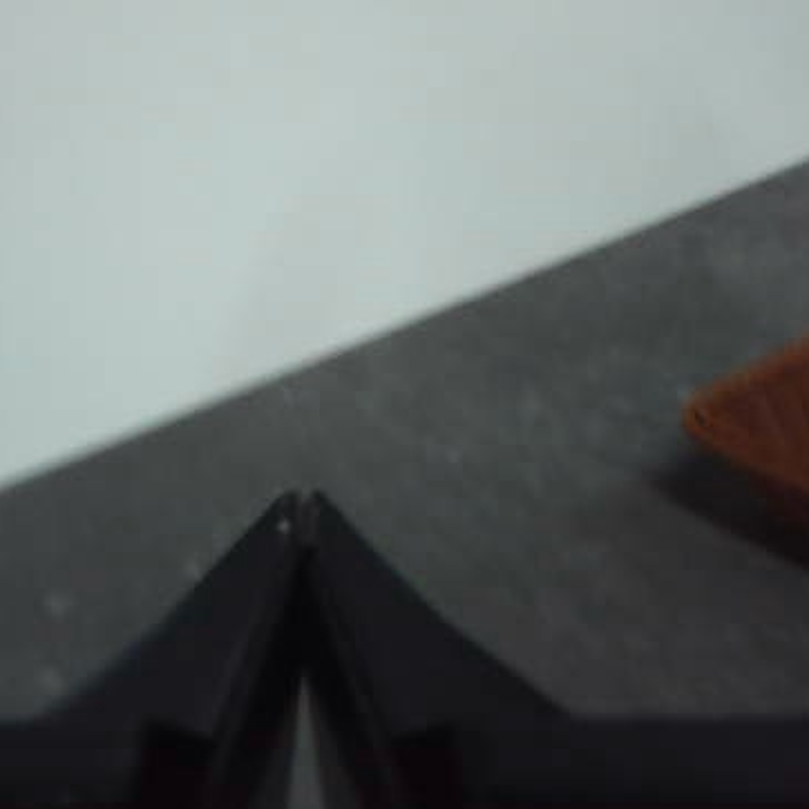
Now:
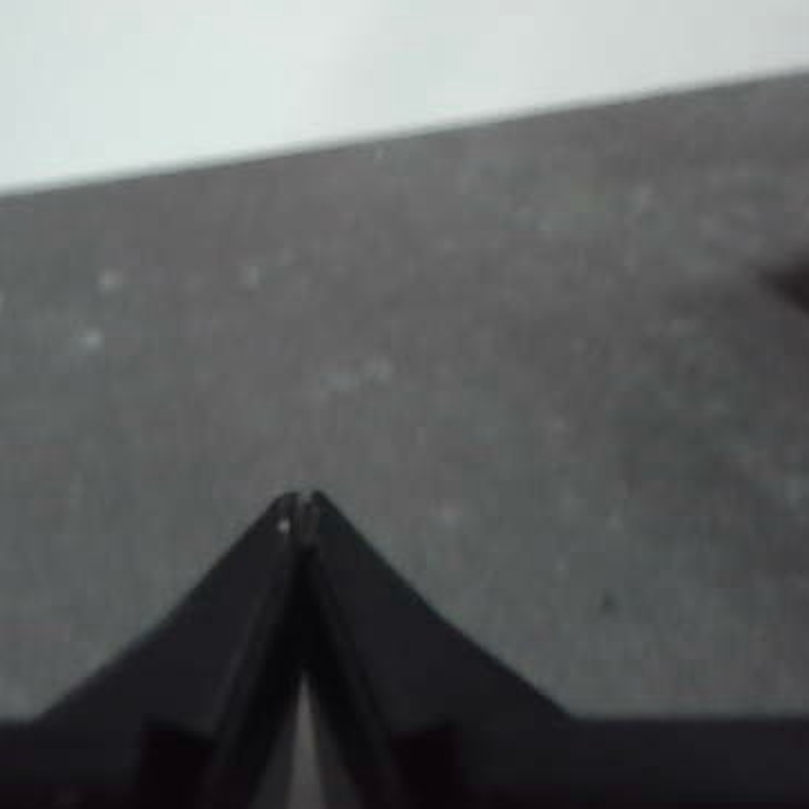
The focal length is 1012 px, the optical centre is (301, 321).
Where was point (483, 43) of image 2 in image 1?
[361, 269]
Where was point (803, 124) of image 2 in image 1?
[658, 291]
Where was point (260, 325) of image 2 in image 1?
hidden
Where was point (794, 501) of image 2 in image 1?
hidden
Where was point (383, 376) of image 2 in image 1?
hidden
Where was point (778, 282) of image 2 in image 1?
[667, 485]
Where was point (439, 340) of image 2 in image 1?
hidden
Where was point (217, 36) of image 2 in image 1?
[117, 320]
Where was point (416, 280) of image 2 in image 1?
hidden
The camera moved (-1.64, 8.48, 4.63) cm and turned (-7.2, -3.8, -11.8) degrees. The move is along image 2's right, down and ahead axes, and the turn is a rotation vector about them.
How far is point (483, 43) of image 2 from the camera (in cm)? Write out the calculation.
In image 1: (361, 269)
Lens distortion: small
Without the rotation = (361, 269) rotated by (7.2, 3.8, 11.8) degrees = (452, 161)
Shift in y = 161 - 43 = 118 px
Pixels from centre = 161 - 321 = -160 px
Depth = (focal length * move down - pixels from centre * move ahead) / shift = (1012 * 8.48 - (-160) * 4.63) / 118 = (8581.76 - (-740.8)) / 118 = 9322.56 / 118 = 79.0 cm
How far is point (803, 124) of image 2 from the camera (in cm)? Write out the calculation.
In image 1: (658, 291)
Lens distortion: small
Without the rotation = (658, 291) rotated by (7.2, 3.8, 11.8) degrees = (750, 245)
Shift in y = 245 - 124 = 121 px
Pixels from centre = 245 - 321 = -76 px
Depth = (focal length * move down - pixels from centre * move ahead) / shift = (1012 * 8.48 - (-76) * 4.63) / 121 = (8581.76 - (-351.88)) / 121 = 8933.64 / 121 = 73.8 cm
